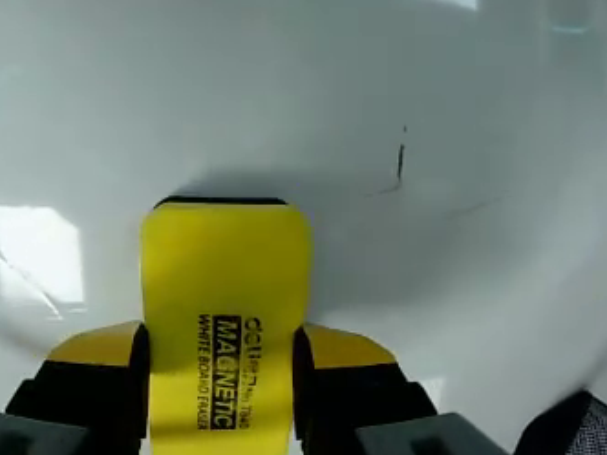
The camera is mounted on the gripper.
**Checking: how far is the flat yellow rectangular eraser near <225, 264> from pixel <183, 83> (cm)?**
6.5 centimeters

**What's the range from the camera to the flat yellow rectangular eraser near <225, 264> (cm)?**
9.7 centimeters

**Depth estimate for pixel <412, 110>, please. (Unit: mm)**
139 millimeters

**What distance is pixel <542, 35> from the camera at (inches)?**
5.9 inches

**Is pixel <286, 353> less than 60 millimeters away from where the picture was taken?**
no

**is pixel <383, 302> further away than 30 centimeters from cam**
no

